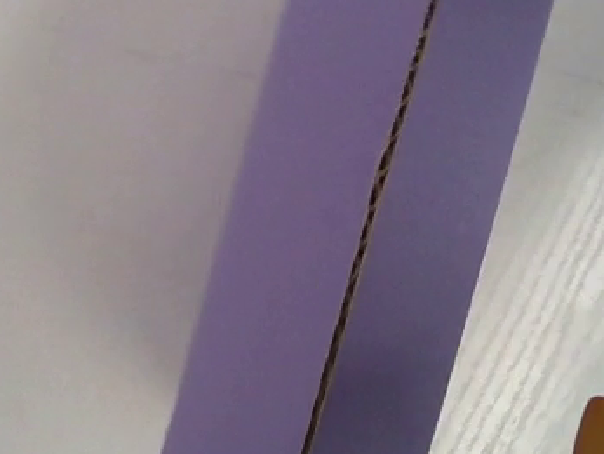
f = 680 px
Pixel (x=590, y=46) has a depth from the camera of 22.7 centimetres.
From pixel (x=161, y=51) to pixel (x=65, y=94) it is 3.5 centimetres.
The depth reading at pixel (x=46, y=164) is 21.6 centimetres.
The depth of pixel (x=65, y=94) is 21.5 centimetres.
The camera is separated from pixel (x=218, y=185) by 22.1 centimetres.
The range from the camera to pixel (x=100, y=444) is 22.4 centimetres.
